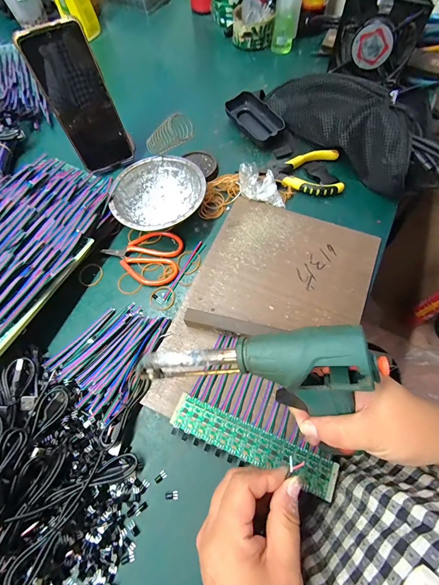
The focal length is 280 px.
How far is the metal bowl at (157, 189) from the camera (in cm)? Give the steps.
Edge pixels: (111, 193), (205, 193)
Physical span ≈ 13.0 cm
Span in the image = 205 − 111 = 94 px
Depth = focal length × physical span / span in the image = 280 × 13.0 / 94 = 38.7 cm
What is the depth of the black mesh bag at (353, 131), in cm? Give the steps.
Edge pixels: (268, 94), (403, 192)
Physical span ≈ 23.9 cm
Span in the image = √((403 − 268)² + (192 − 94)²) = 167 px
Depth = focal length × physical span / span in the image = 280 × 23.9 / 167 = 40.1 cm
